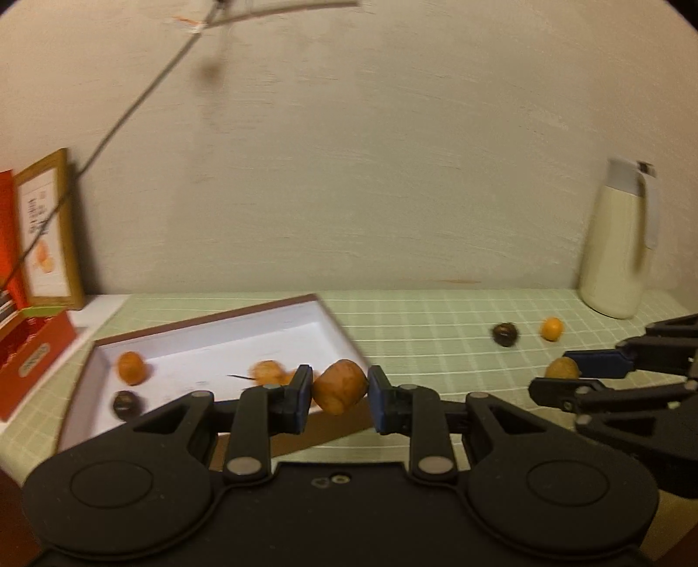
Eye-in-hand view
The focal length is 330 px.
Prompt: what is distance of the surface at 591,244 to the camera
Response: The surface at 591,244 is at a depth of 17.6 in.

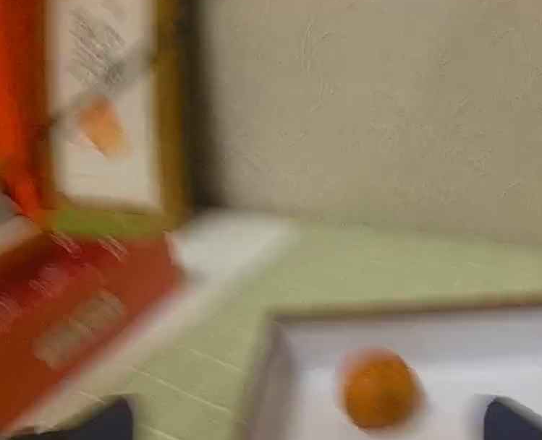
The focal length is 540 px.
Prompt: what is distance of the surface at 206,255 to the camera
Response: The surface at 206,255 is at a depth of 20.3 in.

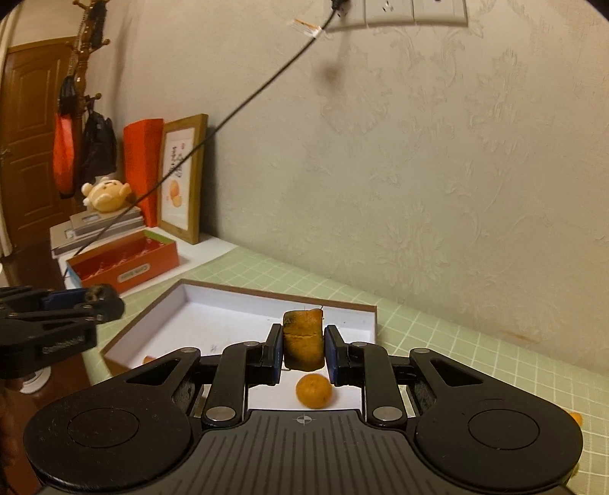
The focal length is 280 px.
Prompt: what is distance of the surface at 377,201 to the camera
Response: The surface at 377,201 is at a depth of 18.7 in.

